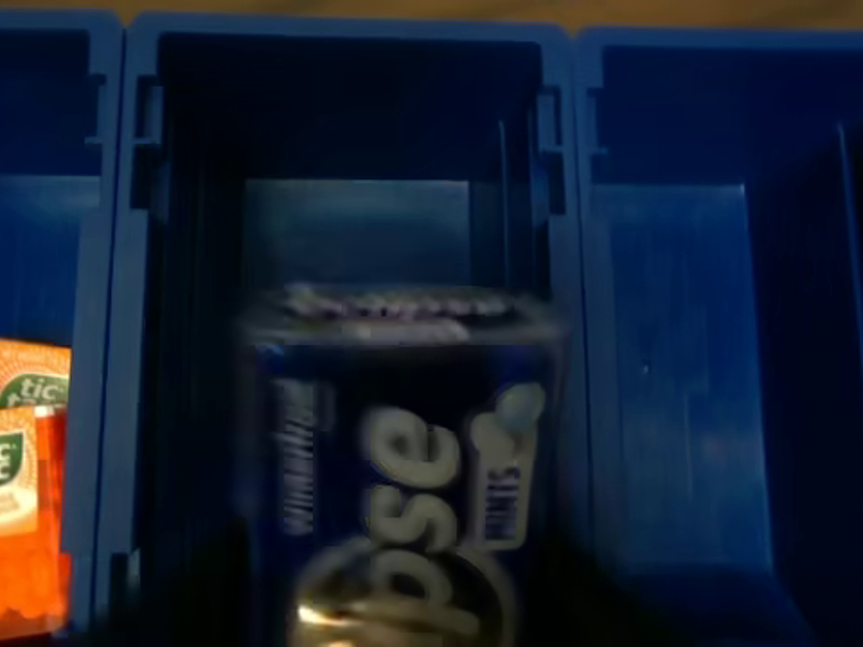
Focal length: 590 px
From the fingertips, the distance to the dark blue mint tin at (400, 469) comes to two centimetres.
